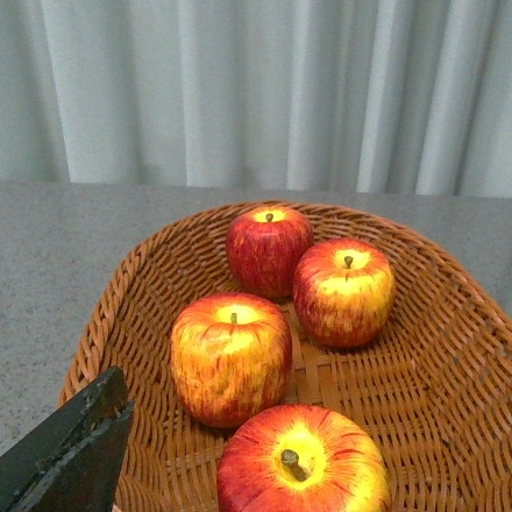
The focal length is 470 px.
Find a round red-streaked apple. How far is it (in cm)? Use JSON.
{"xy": [300, 473], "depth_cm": 17.1}
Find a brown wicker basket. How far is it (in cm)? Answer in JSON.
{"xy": [429, 389], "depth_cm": 29.4}
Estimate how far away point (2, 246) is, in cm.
48.3
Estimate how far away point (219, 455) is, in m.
0.25
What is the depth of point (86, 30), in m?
0.56
